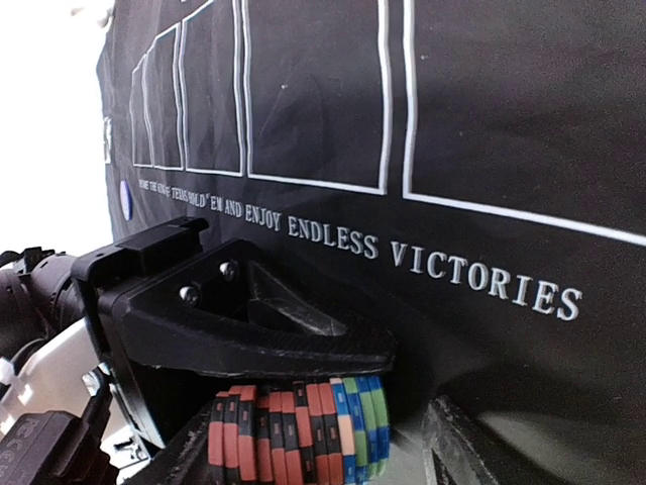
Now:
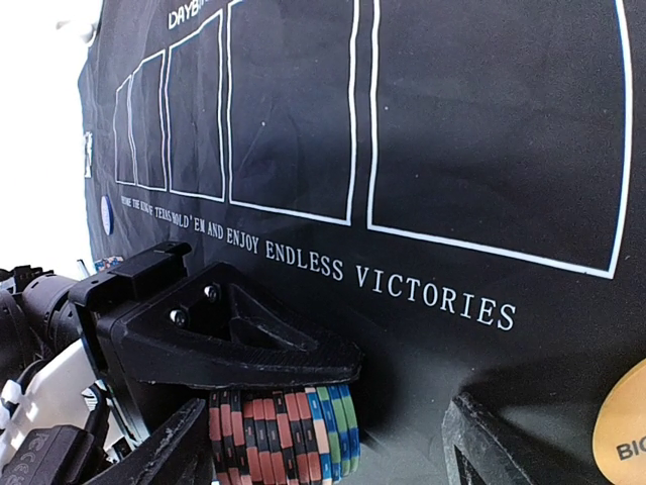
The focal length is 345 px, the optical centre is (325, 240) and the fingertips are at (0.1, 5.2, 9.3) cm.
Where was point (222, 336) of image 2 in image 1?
[237, 317]
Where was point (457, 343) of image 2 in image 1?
[509, 334]
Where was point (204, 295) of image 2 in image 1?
[219, 272]
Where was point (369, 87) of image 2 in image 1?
[402, 35]
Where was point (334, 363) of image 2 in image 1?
[364, 350]
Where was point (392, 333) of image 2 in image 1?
[431, 321]
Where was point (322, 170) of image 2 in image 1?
[350, 133]
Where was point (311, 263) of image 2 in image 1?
[339, 240]
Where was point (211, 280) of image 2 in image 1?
[228, 256]
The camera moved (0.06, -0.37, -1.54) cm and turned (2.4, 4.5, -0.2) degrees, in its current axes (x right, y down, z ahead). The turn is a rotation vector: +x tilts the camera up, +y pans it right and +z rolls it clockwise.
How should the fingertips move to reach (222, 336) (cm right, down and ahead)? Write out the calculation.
Match in image 1: (237, 317)
Lens distortion: too large to triangulate
Estimated depth ≈ 13.8 cm
Right of the camera ≈ -4.4 cm
Down from the camera ≈ 4.0 cm
From the fingertips = (right, down, depth) - fingertips = (-4.4, 4.0, 13.8) - (0.1, 5.2, 9.3) = (-4.5, -1.2, 4.5) cm
Is that point where the fingertips would close? no
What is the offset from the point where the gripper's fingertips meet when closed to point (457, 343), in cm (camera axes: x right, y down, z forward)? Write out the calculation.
Match in image 1: (509, 334)
Lens distortion: too large to triangulate
Estimated depth ≈ 9.1 cm
Right of the camera ≈ 3.8 cm
Down from the camera ≈ 2.9 cm
From the fingertips = (right, down, depth) - fingertips = (3.8, 2.9, 9.1) - (0.1, 5.2, 9.3) = (3.7, -2.3, -0.2) cm
Is that point where the fingertips would close? no
